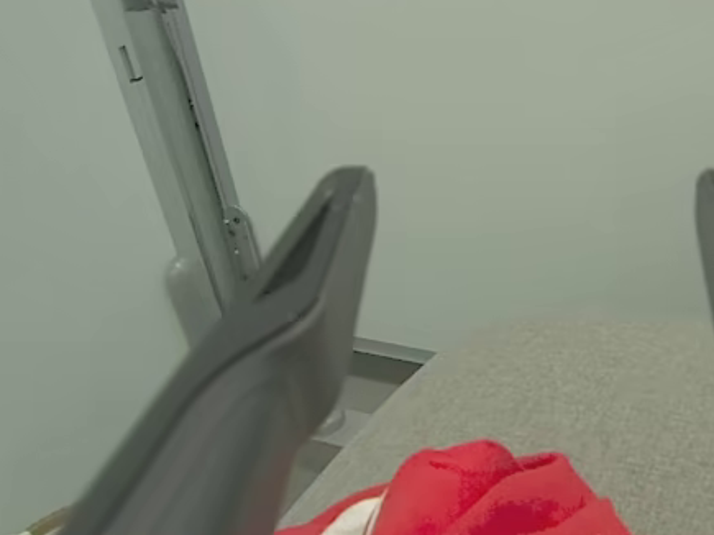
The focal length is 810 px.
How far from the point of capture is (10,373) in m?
0.727

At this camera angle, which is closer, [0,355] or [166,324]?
[0,355]

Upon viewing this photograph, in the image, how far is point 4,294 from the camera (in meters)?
0.706

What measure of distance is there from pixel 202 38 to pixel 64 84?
0.569 feet

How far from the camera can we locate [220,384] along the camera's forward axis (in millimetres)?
79

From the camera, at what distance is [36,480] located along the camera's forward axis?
2.530ft

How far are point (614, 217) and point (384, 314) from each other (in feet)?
1.003

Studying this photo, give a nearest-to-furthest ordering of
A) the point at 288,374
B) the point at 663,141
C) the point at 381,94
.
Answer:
the point at 288,374, the point at 663,141, the point at 381,94

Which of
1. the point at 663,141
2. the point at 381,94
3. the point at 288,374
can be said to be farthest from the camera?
the point at 381,94

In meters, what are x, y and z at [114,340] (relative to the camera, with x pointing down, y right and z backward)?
(0.064, -0.222, -0.821)

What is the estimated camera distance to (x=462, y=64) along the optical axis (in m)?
0.693

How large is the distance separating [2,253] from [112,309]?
13.4cm

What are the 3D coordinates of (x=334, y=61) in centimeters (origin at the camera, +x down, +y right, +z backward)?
(-19.8, -2.2, -77.0)

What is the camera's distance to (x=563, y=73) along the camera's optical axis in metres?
0.643

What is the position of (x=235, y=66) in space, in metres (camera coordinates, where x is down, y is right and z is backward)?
(-0.208, -0.123, -0.841)

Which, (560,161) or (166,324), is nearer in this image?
(560,161)

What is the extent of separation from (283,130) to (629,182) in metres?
0.369

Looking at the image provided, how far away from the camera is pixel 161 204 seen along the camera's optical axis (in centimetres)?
84.5

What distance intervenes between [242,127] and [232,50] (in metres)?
0.086

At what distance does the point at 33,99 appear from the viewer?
69.7cm

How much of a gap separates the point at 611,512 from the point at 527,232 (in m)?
0.545

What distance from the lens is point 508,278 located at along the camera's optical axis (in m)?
0.789
